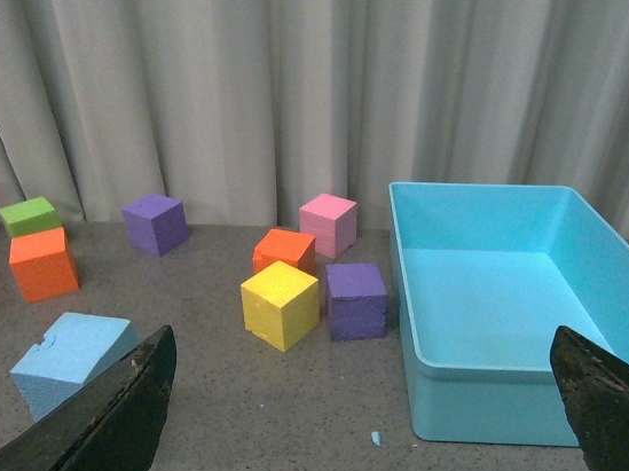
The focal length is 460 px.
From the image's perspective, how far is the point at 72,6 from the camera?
537 millimetres

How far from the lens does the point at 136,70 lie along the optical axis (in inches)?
23.73

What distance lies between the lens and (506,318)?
52.1 centimetres

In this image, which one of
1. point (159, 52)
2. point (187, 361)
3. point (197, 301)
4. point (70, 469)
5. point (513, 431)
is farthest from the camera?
point (159, 52)

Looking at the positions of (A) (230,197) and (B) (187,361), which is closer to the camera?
(B) (187,361)

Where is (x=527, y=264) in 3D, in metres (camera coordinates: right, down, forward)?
(0.289, 0.039, 0.616)

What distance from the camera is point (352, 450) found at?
37.9 centimetres

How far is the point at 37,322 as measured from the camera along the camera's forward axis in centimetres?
52.2

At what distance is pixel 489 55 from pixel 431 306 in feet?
1.16

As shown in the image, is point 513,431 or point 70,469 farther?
point 513,431

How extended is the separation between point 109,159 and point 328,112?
32.0 centimetres

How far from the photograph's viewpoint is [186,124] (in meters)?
0.66

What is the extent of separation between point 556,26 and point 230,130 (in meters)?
0.45

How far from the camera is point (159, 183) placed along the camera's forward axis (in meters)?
0.69

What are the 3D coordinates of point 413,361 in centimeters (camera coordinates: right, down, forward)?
(7.9, 10.1, 36.6)

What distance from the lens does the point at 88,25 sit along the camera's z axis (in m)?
0.55

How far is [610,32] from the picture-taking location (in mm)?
577

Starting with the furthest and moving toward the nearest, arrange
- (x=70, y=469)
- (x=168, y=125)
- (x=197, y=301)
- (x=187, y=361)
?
(x=168, y=125), (x=197, y=301), (x=187, y=361), (x=70, y=469)

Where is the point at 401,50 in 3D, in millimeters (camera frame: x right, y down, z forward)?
(117, -247, 608)

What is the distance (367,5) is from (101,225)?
512 mm

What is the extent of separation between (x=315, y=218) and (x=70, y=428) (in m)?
0.56

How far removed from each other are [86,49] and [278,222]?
1.180 feet
